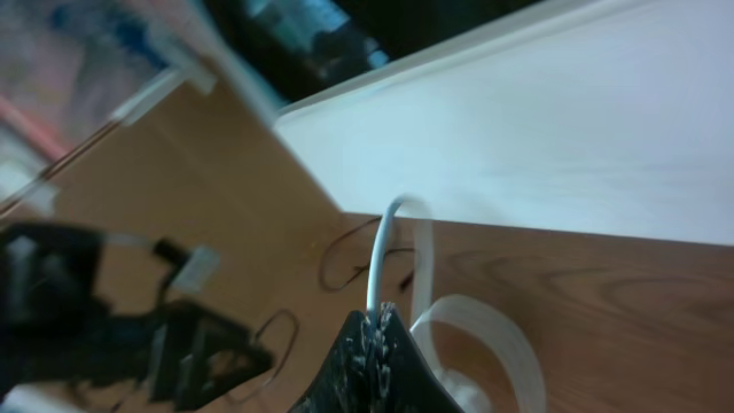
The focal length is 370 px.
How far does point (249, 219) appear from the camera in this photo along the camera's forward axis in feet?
3.44

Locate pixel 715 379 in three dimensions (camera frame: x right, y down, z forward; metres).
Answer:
(0.383, 0.190, 0.404)

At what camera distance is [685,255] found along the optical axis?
0.51 m

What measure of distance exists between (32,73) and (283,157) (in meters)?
0.58

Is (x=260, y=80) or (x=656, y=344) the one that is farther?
(x=260, y=80)

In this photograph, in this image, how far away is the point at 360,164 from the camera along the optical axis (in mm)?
937

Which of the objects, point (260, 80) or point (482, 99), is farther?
point (260, 80)

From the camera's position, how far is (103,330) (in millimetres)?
306

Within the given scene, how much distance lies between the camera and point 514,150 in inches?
23.50

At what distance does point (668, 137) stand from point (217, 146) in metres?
0.94

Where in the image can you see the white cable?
(382, 248)

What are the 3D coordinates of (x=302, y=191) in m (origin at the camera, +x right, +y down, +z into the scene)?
(-0.187, -0.042, 1.141)

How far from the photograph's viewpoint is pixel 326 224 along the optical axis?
1195 mm

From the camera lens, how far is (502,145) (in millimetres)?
604

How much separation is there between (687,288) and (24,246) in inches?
27.81

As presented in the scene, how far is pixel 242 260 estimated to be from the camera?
1.04 meters

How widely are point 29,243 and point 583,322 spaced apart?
0.63m

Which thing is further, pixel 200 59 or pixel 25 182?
pixel 200 59
